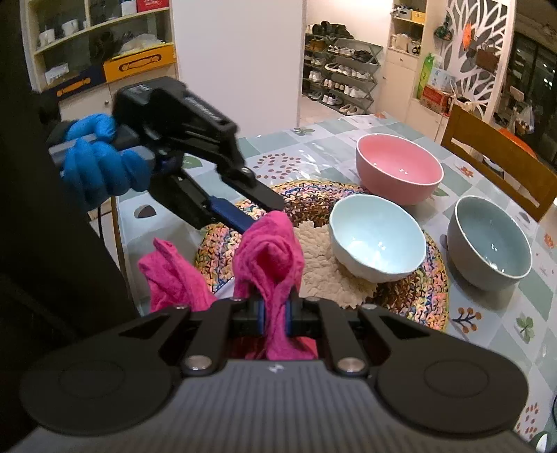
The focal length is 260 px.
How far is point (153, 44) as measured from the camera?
3.329ft

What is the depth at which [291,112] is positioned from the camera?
69.09 inches

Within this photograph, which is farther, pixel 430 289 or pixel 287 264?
pixel 430 289

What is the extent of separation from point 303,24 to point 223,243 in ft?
5.45

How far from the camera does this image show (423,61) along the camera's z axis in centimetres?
178.5

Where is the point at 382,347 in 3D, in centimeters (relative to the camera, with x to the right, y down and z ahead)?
(3.1, 3.4, 6.3)

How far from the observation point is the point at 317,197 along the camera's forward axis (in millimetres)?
410

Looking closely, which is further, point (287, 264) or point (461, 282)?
point (461, 282)

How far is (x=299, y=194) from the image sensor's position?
41.2 cm

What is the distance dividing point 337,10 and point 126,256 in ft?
10.45

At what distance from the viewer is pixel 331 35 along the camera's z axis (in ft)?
7.42

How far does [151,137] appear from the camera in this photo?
19.7 centimetres

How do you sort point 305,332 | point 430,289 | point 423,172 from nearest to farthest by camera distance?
1. point 305,332
2. point 430,289
3. point 423,172

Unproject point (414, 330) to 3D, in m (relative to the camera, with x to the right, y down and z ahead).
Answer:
(0.043, 0.031, 0.066)

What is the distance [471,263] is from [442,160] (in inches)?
15.79

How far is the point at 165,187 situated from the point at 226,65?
137.7 centimetres

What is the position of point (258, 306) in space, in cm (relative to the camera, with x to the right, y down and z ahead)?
(-0.6, 3.3, 10.7)

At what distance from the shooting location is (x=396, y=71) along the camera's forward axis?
6.644 ft

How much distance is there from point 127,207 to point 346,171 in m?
0.40

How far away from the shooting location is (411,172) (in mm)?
420

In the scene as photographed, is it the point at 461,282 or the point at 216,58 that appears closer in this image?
the point at 461,282

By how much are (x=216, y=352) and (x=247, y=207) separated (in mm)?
332

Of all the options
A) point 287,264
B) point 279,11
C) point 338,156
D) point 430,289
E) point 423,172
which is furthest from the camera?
point 279,11
